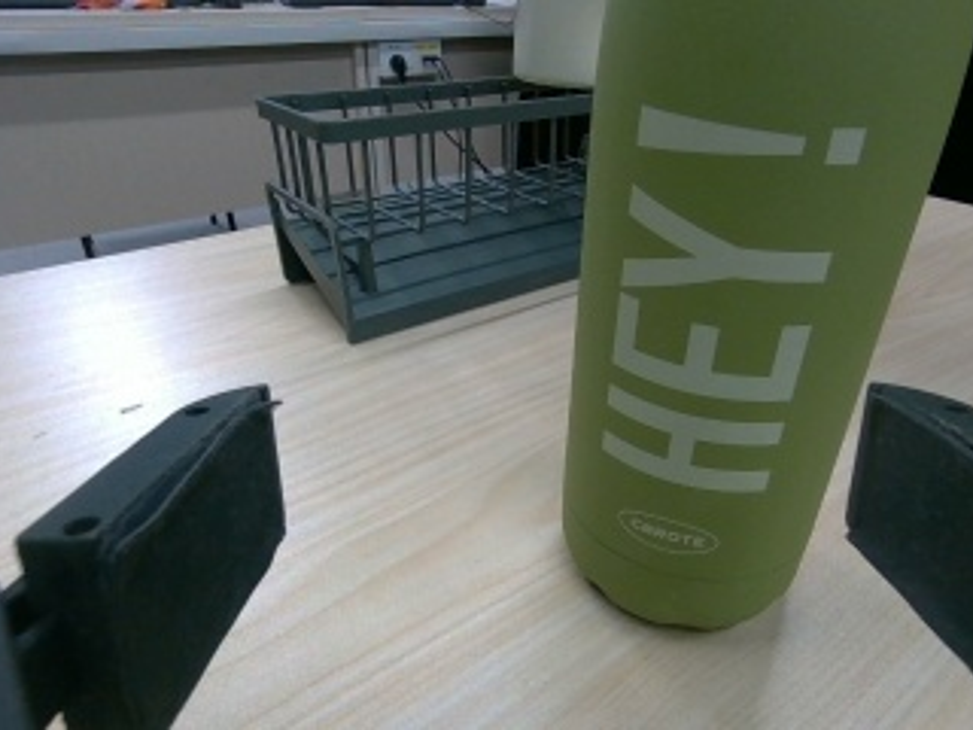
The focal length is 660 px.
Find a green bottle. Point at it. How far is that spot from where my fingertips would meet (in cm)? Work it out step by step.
Where the fingertips would meet: pixel (569, 408), depth ≈ 11.4 cm
Green bottle: pixel (776, 101), depth ≈ 10.8 cm
Ahead = object depth - fingertip depth = 10.8 - 11.4 = -0.6 cm
Right of the fingertips ≈ 3.4 cm
Down from the fingertips ≈ -5.1 cm
Straight-line distance = √(ahead² + right² + down²) = √((-0.6)² + 3.4² + (-5.1)²) = 6.2 cm
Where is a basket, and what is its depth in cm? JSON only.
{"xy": [399, 263], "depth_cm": 35.1}
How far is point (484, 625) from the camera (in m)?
0.180
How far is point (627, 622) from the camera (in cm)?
18.1
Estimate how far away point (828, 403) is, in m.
0.140
